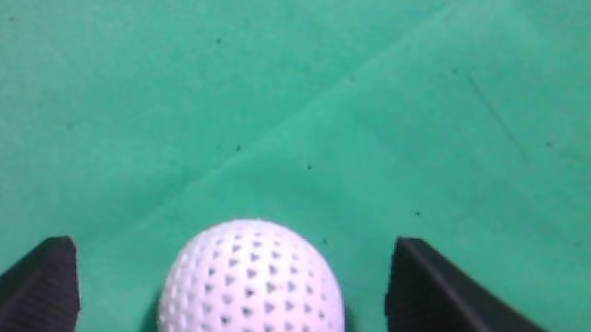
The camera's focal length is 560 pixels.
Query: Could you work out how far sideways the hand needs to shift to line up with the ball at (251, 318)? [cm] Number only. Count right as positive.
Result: 0.2
